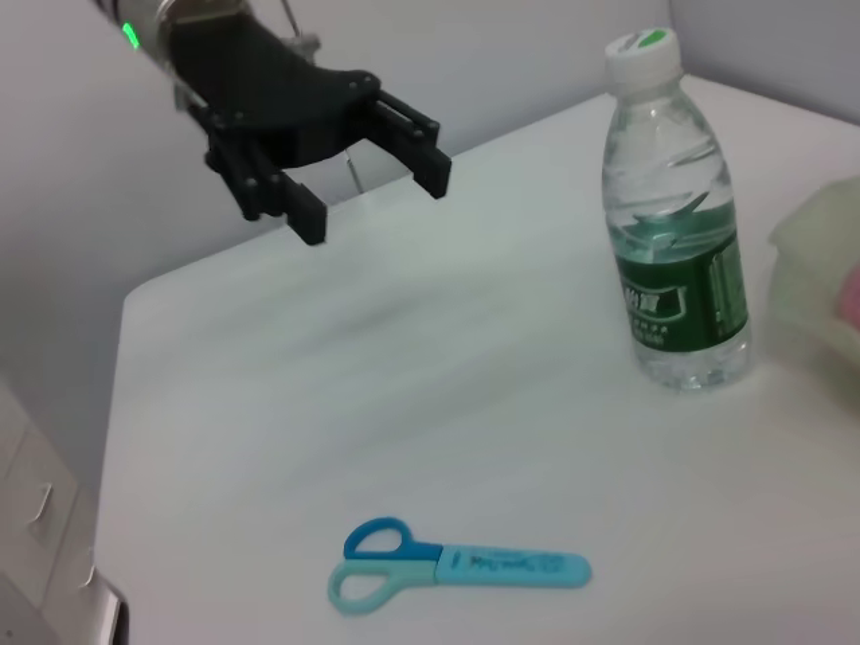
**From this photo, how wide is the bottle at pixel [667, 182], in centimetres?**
about 5.6 cm

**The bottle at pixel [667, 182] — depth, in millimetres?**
about 363 mm

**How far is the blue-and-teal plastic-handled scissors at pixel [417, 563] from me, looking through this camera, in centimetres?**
about 37.1 cm

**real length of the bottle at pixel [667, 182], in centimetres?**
about 17.5 cm

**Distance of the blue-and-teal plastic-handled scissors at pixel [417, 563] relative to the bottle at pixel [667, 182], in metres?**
about 0.205 m

